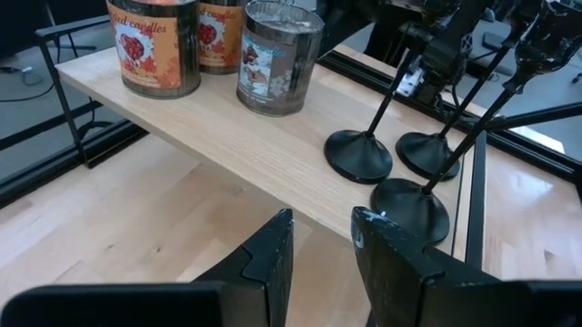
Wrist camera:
### I want to know how far the point at x=409, y=187 is from the camera. I need it in centimeters. No need to be exact. Tell me briefly.
Seen from the camera, the point at x=409, y=187 lies at a depth of 25 cm.

### I want to know how far the point at x=20, y=101 is from the camera. I need it in centimeters. No need to be exact. Tell me briefly.
Seen from the camera, the point at x=20, y=101 lies at a depth of 156 cm.

### I want to know how far the point at x=15, y=109 is from the camera. I need it in centimeters. No need to be exact. Tell me briefly.
Seen from the camera, the point at x=15, y=109 lies at a depth of 152 cm.

### I want to know how far the point at x=109, y=51 is from the camera. I need it in centimeters. No need to be exact. Tell me briefly.
Seen from the camera, the point at x=109, y=51 lies at a depth of 32 cm.

### I want to know how far the point at x=565, y=223 is from the camera. I need it in centimeters. No need to be exact. Tell me briefly.
Seen from the camera, the point at x=565, y=223 lies at a depth of 52 cm.

### I want to know how far the point at x=261, y=275 is from the camera. I need it in centimeters. No need to be exact. Tell me briefly.
Seen from the camera, the point at x=261, y=275 lies at a depth of 6 cm.

### Could you work out the distance between the point at x=20, y=101 and the point at x=15, y=109? I need it in centimeters. No need to be exact. Tell me briefly.
The estimated distance from the point at x=15, y=109 to the point at x=20, y=101 is 7 cm.

